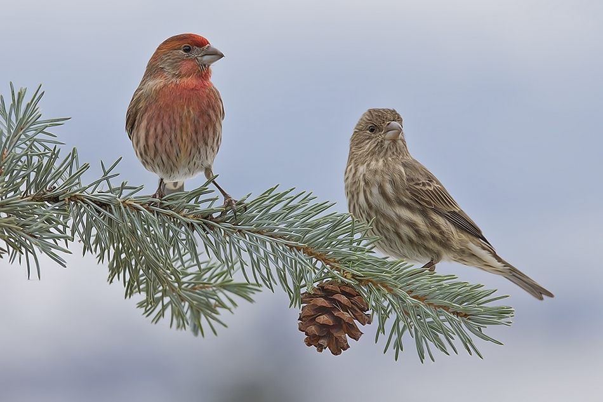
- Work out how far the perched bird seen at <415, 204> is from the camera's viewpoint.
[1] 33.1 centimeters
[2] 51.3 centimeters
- 2
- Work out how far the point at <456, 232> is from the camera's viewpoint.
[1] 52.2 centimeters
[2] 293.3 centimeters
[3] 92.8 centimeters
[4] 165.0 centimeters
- 1
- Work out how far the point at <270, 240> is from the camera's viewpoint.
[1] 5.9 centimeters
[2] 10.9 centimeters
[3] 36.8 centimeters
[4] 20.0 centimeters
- 3
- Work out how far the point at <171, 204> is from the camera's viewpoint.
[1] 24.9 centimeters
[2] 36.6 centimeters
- 2
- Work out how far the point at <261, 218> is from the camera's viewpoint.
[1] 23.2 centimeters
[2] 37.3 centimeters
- 2
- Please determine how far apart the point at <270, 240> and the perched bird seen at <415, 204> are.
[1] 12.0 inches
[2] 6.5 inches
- 2
